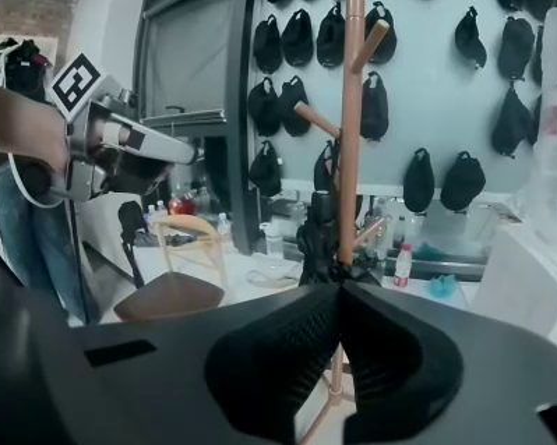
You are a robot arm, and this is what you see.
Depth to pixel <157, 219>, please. approximately 0.952 meters
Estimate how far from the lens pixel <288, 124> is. approximately 0.878 meters
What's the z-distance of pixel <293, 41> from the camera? approximately 0.688 meters
